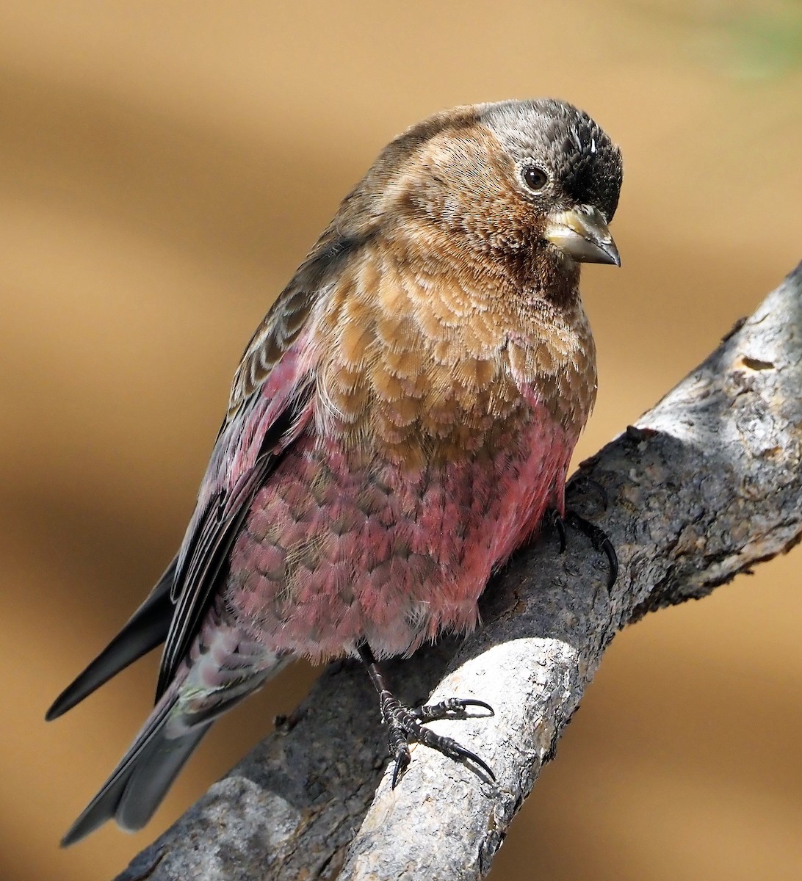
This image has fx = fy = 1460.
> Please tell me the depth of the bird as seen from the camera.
It's about 0.230 metres away.
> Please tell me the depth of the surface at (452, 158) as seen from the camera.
It's about 0.251 metres away.
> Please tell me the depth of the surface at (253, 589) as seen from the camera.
It's about 0.252 metres away.
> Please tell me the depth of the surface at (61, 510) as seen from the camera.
It's about 0.323 metres away.
